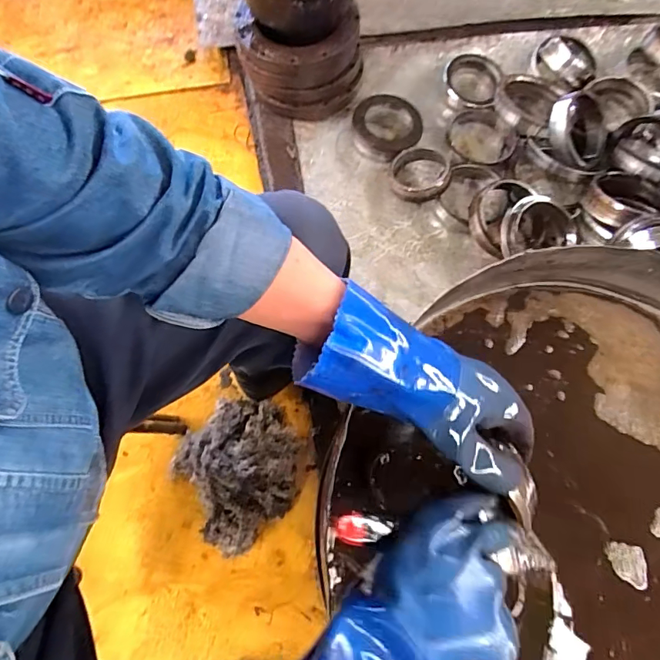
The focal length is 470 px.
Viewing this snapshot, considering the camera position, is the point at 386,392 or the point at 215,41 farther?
the point at 215,41

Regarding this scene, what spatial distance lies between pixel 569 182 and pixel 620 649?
73.4cm

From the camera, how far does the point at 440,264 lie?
0.854 m

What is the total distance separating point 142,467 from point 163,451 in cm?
3.9

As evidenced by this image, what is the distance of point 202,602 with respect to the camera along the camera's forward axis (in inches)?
28.58

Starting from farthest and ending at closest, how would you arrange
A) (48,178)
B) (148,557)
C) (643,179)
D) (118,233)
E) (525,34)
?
1. (525,34)
2. (643,179)
3. (148,557)
4. (118,233)
5. (48,178)

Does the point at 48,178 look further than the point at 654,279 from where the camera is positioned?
No

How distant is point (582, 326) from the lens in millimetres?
553

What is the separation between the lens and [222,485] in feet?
2.306

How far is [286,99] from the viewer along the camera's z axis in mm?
909

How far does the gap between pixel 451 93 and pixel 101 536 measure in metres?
1.032

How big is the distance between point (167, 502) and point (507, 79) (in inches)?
39.55

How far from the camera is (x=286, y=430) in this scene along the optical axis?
2.507 feet

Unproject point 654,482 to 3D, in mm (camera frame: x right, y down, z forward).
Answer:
(337, 154, 499)

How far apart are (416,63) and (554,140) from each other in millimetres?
350

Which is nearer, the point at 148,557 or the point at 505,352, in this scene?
the point at 505,352

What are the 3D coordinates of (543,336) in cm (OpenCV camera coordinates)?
(25.0, 0.4, 54.8)

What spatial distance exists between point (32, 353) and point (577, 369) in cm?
52.4

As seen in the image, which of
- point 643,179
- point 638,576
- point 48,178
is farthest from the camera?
point 643,179

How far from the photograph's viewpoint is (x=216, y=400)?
806mm

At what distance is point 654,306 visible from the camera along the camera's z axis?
55.4 cm

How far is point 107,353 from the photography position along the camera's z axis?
40.3cm

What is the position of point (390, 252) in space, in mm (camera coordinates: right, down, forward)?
(115, -148, 862)
